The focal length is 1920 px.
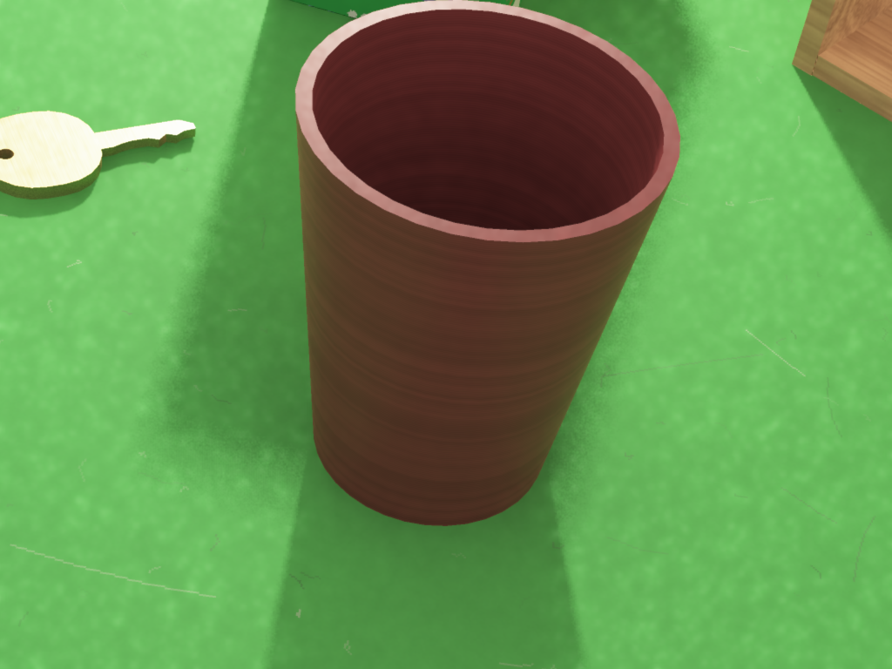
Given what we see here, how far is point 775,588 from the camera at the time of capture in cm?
38.9

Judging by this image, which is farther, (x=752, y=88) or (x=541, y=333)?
(x=752, y=88)

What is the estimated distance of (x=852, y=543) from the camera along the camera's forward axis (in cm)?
40.1

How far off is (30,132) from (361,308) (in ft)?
0.470

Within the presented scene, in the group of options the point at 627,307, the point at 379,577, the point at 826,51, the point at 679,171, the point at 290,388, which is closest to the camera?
the point at 379,577

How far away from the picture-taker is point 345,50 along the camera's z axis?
359 mm

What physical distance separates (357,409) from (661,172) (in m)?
0.075

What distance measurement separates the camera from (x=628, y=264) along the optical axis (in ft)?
1.144

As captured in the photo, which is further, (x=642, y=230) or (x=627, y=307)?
(x=627, y=307)

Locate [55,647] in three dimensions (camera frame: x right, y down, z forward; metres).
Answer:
(-0.072, 0.058, 0.355)

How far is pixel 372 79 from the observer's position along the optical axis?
369 millimetres

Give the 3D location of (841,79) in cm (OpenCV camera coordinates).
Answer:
(10.6, -6.8, 51.5)

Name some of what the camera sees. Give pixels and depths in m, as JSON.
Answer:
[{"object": "key", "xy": [67, 151], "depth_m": 0.452}]

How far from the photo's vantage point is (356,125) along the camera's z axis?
1.222 ft

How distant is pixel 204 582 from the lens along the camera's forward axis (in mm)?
371

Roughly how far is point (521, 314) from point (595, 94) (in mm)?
56

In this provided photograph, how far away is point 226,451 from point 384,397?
5.0 cm

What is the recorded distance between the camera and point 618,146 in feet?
1.209
